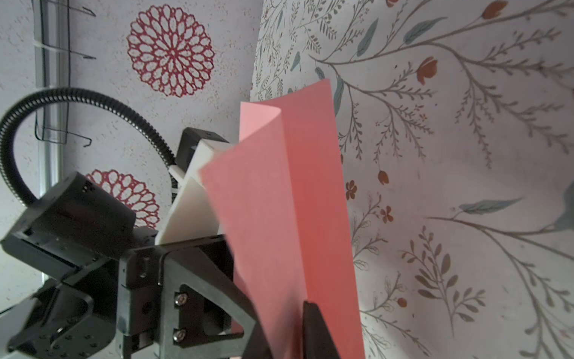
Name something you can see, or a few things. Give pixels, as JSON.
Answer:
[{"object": "paper", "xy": [283, 207]}]

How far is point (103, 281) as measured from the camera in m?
0.219

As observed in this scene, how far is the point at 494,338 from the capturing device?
0.123 m

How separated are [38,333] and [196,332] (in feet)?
0.522

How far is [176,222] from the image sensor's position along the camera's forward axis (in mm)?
181

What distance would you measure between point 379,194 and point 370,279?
6.4 cm

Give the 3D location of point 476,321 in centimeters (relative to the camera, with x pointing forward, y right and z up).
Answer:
(13.1, 9.8, -6.8)

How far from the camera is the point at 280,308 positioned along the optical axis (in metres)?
0.083

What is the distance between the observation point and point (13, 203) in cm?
50.4

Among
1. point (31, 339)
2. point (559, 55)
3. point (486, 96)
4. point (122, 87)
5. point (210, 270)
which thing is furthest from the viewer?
point (122, 87)

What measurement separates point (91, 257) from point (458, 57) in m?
0.287

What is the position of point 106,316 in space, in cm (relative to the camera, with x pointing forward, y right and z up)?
(22.9, -15.9, -11.3)

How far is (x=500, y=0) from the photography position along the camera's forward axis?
12.7 cm

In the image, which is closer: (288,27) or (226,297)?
(226,297)

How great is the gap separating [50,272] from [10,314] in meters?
0.100

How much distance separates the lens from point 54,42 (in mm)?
443

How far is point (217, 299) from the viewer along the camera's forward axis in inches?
5.80

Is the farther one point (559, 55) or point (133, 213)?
point (133, 213)
